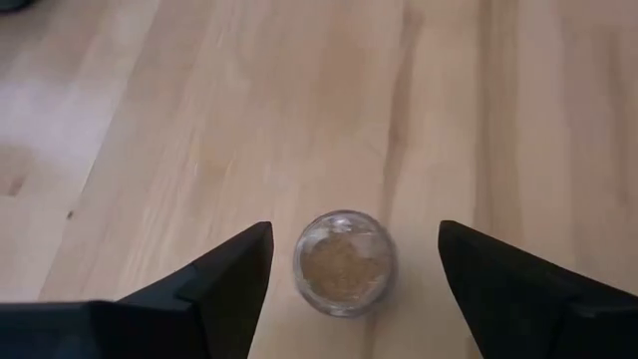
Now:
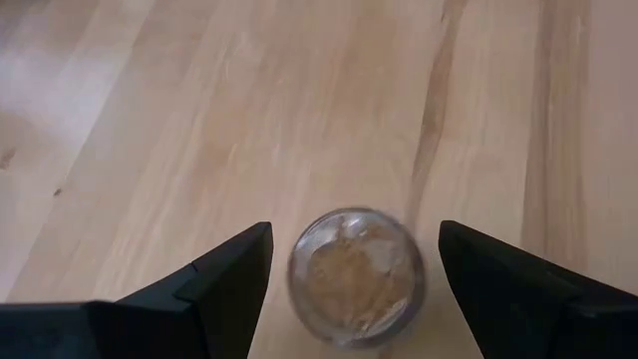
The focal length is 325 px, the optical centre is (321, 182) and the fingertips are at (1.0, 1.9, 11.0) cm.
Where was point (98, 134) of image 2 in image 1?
[103, 160]
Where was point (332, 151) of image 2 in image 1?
[315, 161]
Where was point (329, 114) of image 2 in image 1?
[311, 130]
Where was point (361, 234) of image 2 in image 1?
[347, 231]
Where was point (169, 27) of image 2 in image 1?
[162, 60]
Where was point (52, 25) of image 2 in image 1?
[49, 58]
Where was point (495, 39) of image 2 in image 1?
[445, 61]
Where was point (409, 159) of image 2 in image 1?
[379, 166]
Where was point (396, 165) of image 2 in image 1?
[369, 172]
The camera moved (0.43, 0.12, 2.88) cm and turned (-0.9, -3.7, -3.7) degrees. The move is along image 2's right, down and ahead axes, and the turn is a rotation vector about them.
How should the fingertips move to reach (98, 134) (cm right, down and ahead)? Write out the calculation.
Match in image 1: (103, 160)
Lens distortion: small
Without the rotation = (103, 160) rotated by (0.9, 3.7, 3.7) degrees = (134, 143)
Parallax in x = 134 - 98 = 36 px
Pixels from centre = 134 - 321 = -187 px
Depth = (focal length * move right - pixels from centre * move ahead) / parallax = (325 * 0.43 - (-187) * 2.88) / 36 = (139.75 - (-538.56)) / 36 = 678.31 / 36 = 18.8 cm
Right of the camera ~ -13.1 cm
Down from the camera ~ -2.9 cm
From the fingertips = (right, down, depth) - fingertips = (-13.1, -2.9, 18.8) - (1.0, 1.9, 11.0) = (-14.1, -4.8, 7.8) cm
If I closed now, would that point be between the fingertips? no
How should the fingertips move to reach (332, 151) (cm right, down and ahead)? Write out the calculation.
Match in image 1: (315, 161)
Lens distortion: small
Without the rotation = (315, 161) rotated by (0.9, 3.7, 3.7) degrees = (338, 156)
Parallax in x = 338 - 332 = 6 px, too small to triangulate
Depth ~ 16.1 cm
Right of the camera = (x - centre x) * depth / focal length = (332 - 321) * 16.1 / 325 = 0.5 cm
Down from the camera = (y - centre y) * depth / focal length = (151 - 182) * 16.1 / 325 = -1.5 cm
From the fingertips = (right, down, depth) - fingertips = (0.5, -1.5, 16.1) - (1.0, 1.9, 11.0) = (-0.5, -3.4, 5.1) cm
If I closed now, would that point be between the fingertips? no
